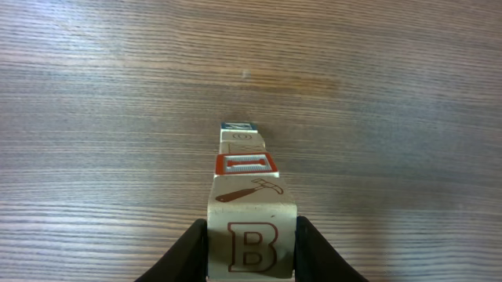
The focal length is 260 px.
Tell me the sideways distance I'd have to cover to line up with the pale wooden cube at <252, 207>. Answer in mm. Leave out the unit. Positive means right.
1
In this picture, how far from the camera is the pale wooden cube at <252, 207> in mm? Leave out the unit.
87
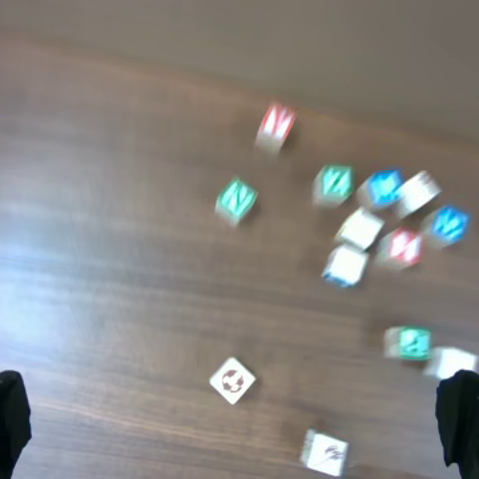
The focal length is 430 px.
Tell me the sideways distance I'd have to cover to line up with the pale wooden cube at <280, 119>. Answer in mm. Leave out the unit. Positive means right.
43
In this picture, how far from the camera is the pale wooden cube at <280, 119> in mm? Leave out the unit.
471
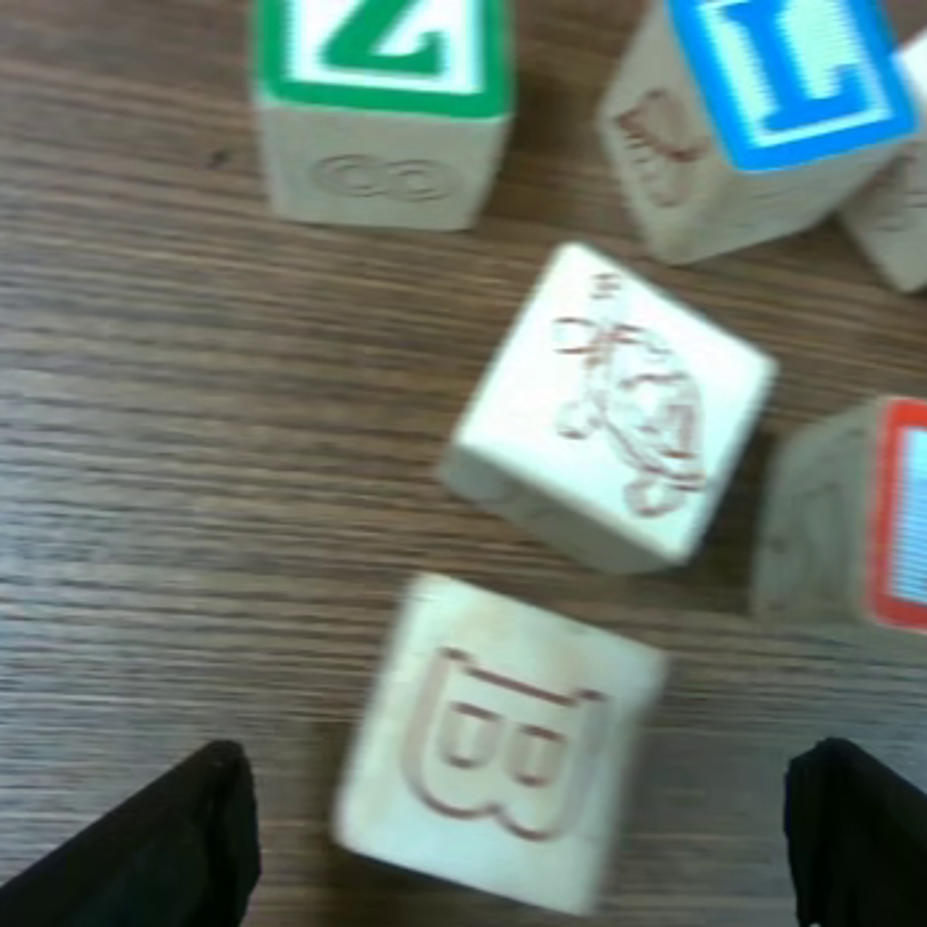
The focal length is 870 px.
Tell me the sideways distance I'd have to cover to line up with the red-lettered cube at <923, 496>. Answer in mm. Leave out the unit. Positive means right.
50
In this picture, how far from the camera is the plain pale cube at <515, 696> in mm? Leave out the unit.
96
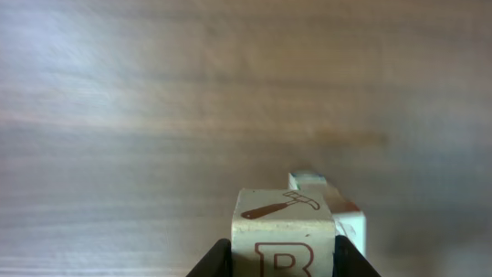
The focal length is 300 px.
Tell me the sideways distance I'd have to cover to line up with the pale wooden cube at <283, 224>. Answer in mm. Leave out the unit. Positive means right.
1
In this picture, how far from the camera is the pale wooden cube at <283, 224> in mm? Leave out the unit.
87
